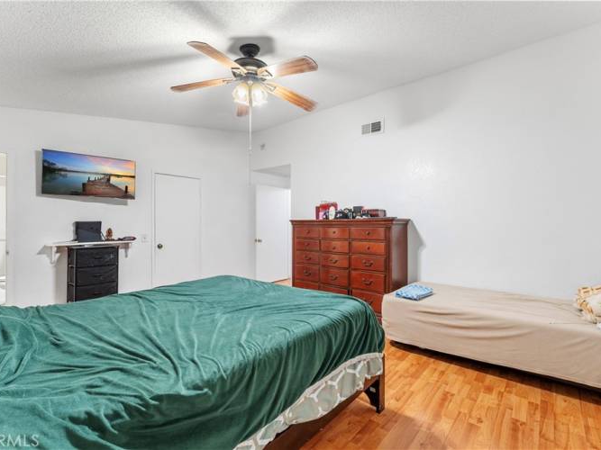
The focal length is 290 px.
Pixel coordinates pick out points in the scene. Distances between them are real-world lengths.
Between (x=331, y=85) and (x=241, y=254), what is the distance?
330 centimetres

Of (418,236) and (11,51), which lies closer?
(11,51)

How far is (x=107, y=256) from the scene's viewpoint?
3.88m

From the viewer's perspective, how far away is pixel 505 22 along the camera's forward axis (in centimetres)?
250

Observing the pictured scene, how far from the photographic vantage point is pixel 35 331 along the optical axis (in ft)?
4.72

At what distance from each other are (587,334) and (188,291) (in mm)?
2923

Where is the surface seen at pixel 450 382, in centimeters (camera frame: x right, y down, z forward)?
(119, 126, 231)

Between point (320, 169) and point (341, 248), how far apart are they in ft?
4.92

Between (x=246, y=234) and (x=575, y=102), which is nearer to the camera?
(x=575, y=102)

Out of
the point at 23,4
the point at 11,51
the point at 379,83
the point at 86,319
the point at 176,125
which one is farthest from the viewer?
the point at 176,125

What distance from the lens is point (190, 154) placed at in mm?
4896

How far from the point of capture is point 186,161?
16.0 feet

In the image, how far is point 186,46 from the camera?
262cm

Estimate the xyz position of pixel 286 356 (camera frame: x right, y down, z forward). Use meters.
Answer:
(-0.06, 0.61, 1.34)

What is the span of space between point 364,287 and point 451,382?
4.53 feet

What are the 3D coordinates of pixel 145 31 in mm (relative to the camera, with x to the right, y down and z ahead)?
(-1248, -1569, 2375)

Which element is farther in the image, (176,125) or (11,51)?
(176,125)

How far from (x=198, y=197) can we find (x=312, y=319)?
12.9 ft

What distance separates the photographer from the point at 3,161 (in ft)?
16.6

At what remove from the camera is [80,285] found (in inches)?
144

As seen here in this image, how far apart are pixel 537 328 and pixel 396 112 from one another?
2800 mm

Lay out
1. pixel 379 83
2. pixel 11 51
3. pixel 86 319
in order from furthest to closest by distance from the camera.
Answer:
pixel 379 83
pixel 11 51
pixel 86 319

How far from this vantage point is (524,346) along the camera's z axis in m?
2.24
